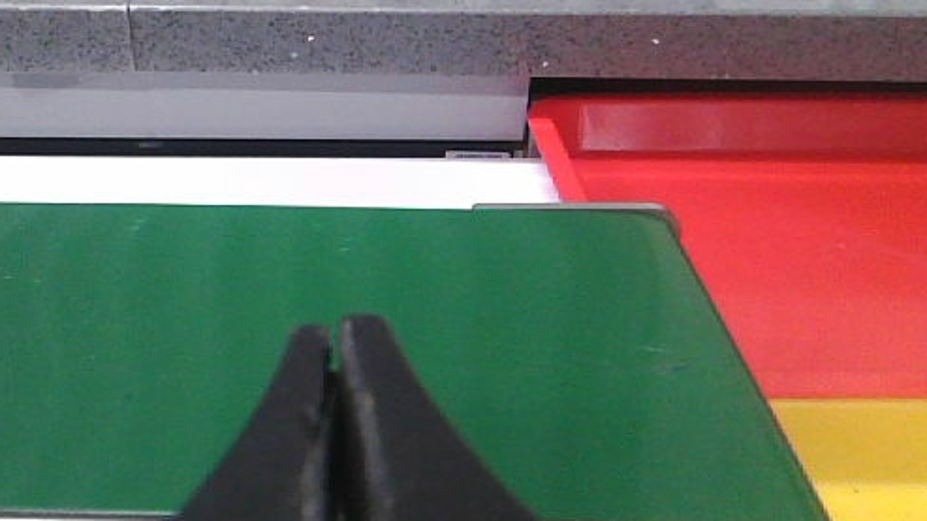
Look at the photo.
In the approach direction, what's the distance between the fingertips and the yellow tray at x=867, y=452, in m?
Roughly 0.170 m ahead of the tips.
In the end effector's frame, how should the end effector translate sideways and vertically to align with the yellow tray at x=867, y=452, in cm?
You'd move 18.3 cm right and 14.5 cm down.
